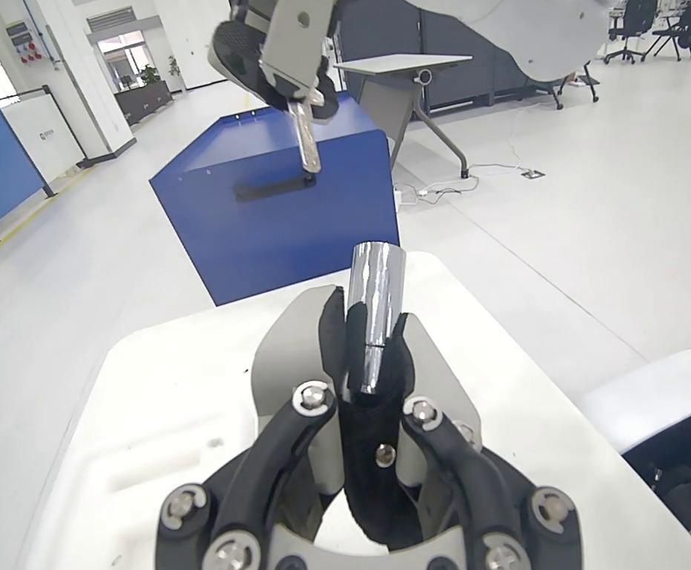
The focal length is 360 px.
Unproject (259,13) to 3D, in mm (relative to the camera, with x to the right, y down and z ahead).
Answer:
(-39, -124, 173)

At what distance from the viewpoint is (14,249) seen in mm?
3211

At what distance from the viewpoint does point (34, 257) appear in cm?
295.6

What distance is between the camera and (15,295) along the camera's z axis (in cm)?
241.2

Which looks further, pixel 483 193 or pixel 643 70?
pixel 643 70

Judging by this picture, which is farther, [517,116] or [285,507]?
[517,116]

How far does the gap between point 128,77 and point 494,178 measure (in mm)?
6599

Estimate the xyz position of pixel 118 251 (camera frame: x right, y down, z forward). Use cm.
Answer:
(-161.9, -23.5, 264.7)

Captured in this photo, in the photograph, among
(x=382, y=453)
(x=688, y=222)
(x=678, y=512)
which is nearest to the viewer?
(x=382, y=453)

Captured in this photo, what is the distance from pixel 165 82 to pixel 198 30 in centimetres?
102.2

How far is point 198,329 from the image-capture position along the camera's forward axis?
2.044ft

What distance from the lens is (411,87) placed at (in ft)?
7.382

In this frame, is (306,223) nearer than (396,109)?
Yes

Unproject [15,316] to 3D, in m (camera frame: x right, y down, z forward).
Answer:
(-1.985, 0.183, 2.155)

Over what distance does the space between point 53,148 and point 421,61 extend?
4.961 metres

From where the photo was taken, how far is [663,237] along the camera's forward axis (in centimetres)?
160.3

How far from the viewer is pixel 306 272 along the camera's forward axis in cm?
73.0

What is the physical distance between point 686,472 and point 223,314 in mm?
872

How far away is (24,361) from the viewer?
1.743 metres

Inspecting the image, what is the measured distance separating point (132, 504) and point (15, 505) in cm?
123.8

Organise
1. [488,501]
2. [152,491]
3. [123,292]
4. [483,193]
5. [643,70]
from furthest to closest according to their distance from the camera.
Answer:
[643,70] → [483,193] → [123,292] → [152,491] → [488,501]

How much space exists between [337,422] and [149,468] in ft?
1.261

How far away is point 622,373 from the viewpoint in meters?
1.057
